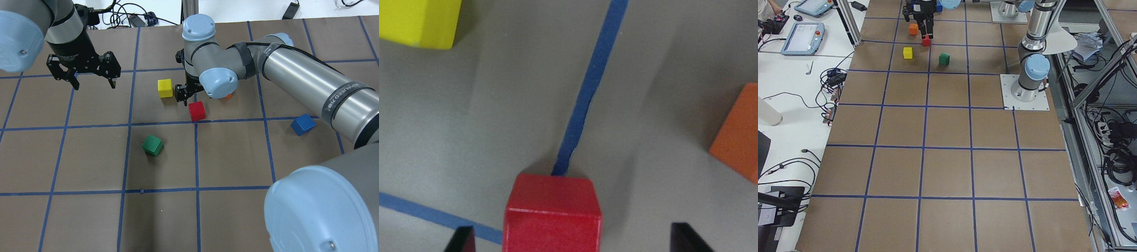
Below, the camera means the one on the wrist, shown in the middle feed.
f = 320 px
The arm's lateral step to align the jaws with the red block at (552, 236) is 1 centimetre to the left.
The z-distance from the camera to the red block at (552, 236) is 16 centimetres.
